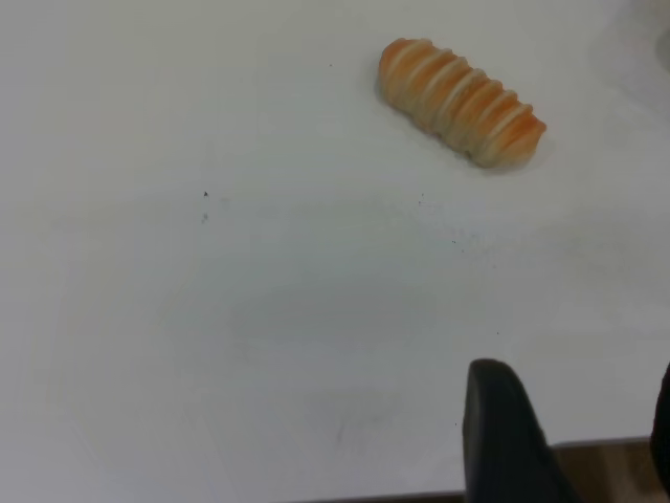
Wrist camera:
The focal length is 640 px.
Depth reading at the bread?
A: 261 millimeters
B: 494 millimeters
B: 494 millimeters
Edge to edge, how wide is the bread?
A: 32 millimeters
B: 60 millimeters
C: 17 millimeters
D: 9 millimeters
B: 60 millimeters
How long is the bread physically?
A: 146 millimeters
B: 294 millimeters
A: 146 millimeters
